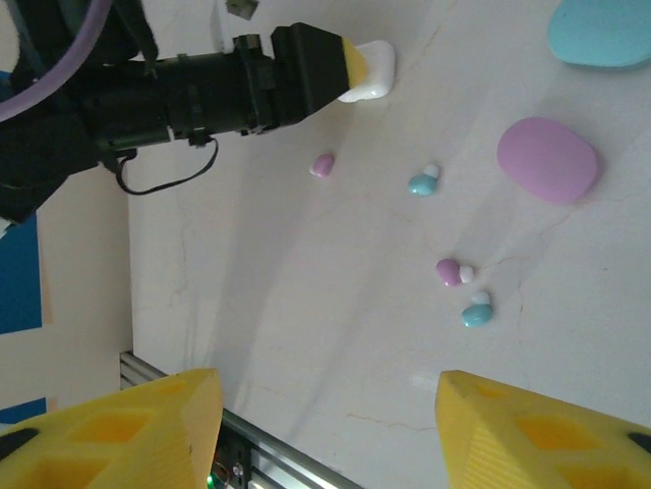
**Question:** How far is the spot at (321,320) from where the picture was taken, in millimeters?
**Answer:** roughly 401 millimeters

**Question:** Given the spot at (58,319) and the spot at (269,68), return the one closer to the camera.
**Answer:** the spot at (269,68)

**Question:** Say the depth of the spot at (206,388). I need it in millimeters.
**Answer:** roughly 83 millimeters

**Question:** i need the depth for the spot at (407,122)
I need it in millimeters.
**Answer:** roughly 323 millimeters

